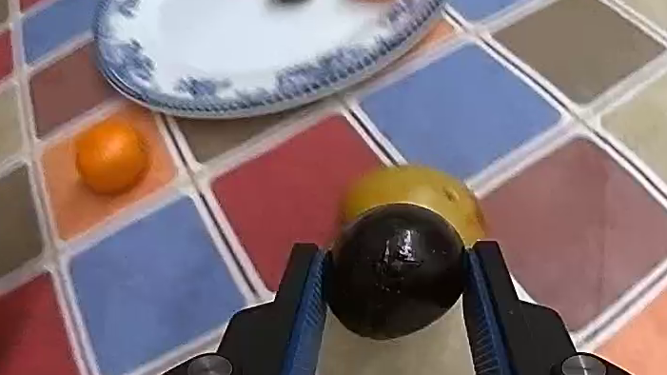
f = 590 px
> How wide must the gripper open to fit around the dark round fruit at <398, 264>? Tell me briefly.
Something like 2.7 cm.
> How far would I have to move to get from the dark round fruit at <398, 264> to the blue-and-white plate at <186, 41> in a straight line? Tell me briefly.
Around 24.4 cm, point to point.
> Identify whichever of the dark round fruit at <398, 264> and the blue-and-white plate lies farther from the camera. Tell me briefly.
The blue-and-white plate is further away.
